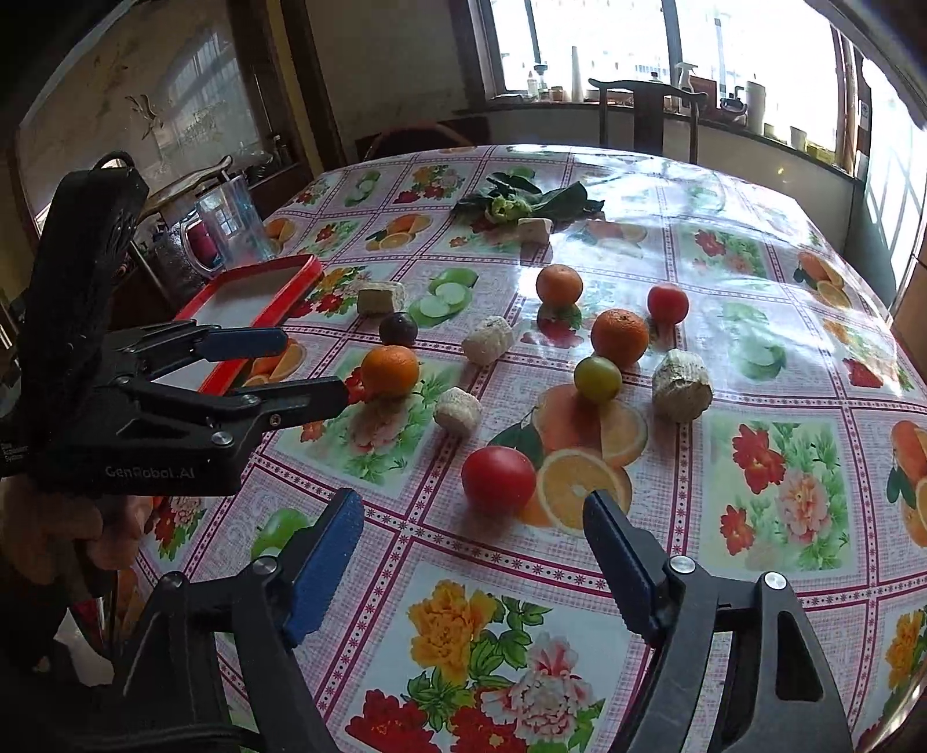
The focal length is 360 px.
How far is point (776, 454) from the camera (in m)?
0.143
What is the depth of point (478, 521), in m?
0.160
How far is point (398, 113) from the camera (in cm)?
138.4
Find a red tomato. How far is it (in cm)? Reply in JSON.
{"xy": [497, 476], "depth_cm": 14.6}
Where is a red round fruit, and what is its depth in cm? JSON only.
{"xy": [667, 302], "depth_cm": 21.5}
